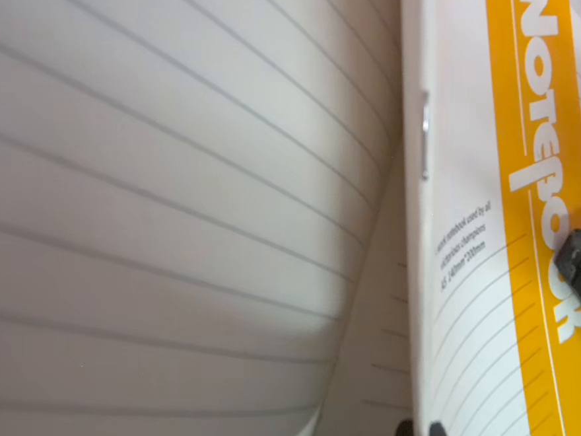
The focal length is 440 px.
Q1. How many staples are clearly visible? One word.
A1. One

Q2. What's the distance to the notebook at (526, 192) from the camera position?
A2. 0.137 metres

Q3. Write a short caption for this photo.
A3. A close-up of lined paper pages beside a white and orange cover.

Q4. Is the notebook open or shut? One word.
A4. Open

